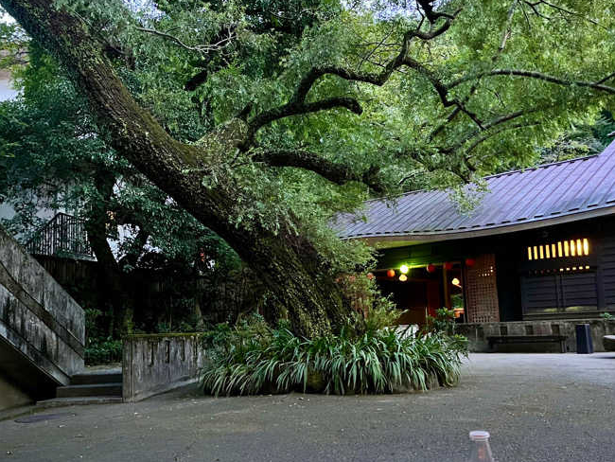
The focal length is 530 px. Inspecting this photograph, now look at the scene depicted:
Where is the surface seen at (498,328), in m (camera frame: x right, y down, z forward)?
(4.83, 2.46, 13.27)

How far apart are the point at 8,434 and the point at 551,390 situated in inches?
253

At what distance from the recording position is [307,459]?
4.01 m

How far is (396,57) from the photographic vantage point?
8068mm

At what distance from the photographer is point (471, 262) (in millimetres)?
15627

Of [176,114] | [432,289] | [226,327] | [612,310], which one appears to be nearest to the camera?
[226,327]

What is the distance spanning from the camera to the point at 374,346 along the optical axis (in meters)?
7.28

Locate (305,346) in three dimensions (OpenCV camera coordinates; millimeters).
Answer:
(-32, 1647, 7546)

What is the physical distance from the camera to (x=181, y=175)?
7265mm

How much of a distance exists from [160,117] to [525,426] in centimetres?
821

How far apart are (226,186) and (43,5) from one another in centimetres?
344

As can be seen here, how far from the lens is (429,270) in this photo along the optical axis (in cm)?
1705

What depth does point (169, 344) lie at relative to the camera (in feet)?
28.9

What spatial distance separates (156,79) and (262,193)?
4.93m

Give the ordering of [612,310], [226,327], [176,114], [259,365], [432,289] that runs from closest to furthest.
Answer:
[259,365] < [226,327] < [176,114] < [612,310] < [432,289]

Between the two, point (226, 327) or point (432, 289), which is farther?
point (432, 289)

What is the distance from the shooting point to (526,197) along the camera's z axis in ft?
48.5

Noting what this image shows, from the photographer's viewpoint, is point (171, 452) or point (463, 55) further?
point (463, 55)

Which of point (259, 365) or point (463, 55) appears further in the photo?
point (463, 55)

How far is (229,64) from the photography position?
1041 cm

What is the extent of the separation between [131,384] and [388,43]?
7594mm

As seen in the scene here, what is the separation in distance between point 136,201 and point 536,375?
9210 mm

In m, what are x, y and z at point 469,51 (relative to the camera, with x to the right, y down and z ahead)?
(2.68, -2.96, 8.82)
